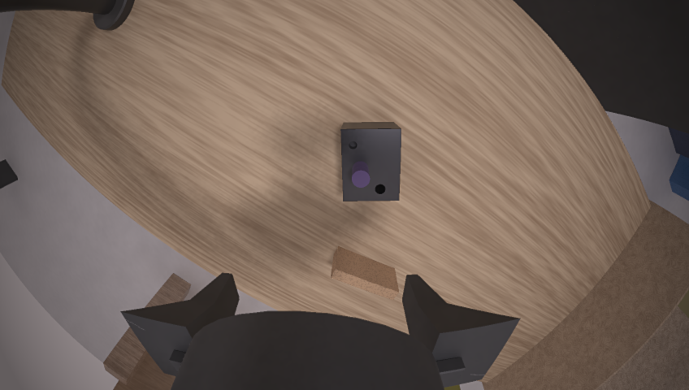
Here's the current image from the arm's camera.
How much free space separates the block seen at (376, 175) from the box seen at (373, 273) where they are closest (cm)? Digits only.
9.2
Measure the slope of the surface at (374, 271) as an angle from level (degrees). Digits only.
90
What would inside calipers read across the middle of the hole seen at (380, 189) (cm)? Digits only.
1.1
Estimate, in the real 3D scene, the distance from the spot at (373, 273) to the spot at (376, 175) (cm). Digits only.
14.5
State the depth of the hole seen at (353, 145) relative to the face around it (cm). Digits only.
1.3
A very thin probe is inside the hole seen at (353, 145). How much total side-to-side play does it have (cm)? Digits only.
0.8
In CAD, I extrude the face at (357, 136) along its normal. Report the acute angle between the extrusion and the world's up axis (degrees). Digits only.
0
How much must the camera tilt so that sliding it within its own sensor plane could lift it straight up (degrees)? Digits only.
68
